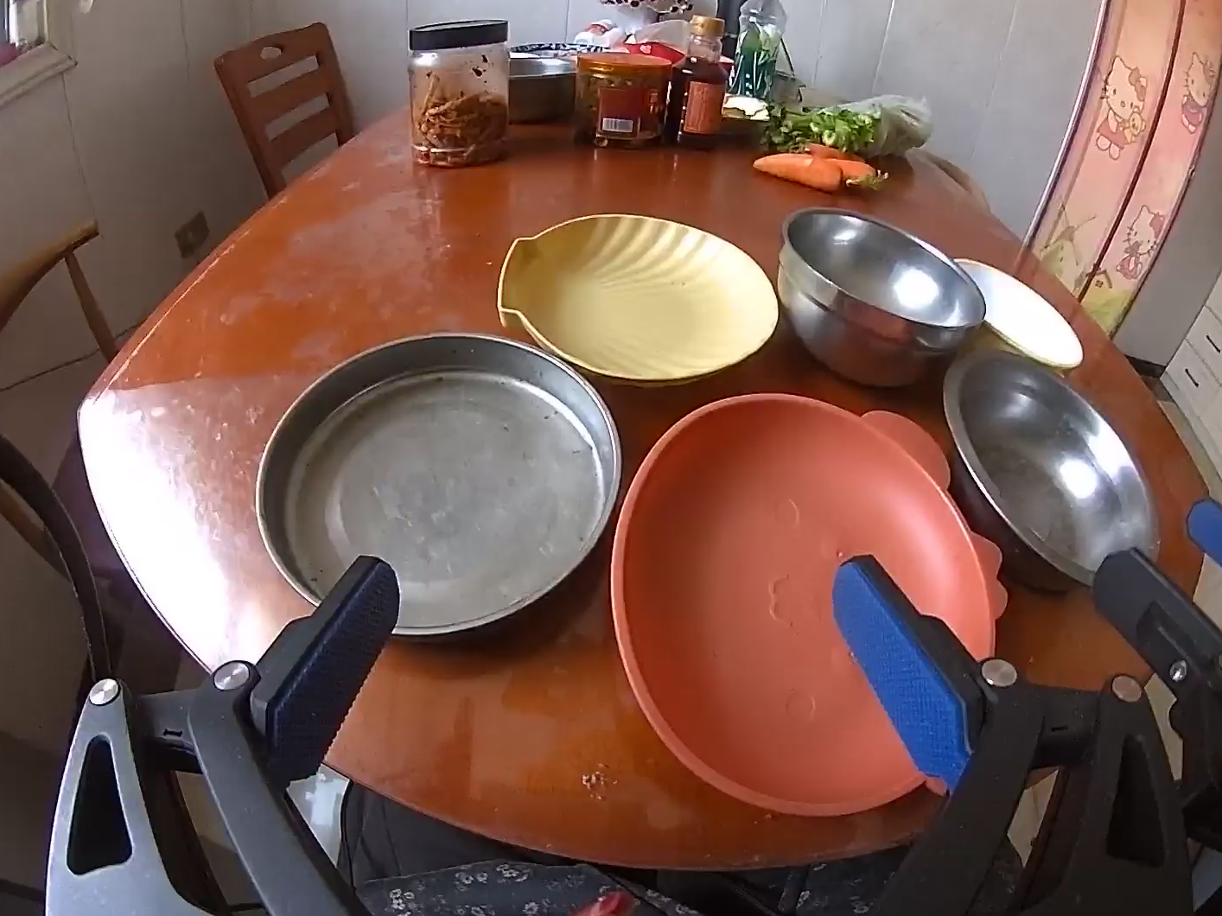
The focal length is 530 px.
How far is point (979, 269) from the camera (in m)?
0.31
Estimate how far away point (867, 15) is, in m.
0.95
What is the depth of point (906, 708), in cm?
7.2
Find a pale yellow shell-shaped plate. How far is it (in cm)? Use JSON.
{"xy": [634, 297], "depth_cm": 29.8}
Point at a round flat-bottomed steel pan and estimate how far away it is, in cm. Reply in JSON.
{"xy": [440, 483], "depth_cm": 20.0}
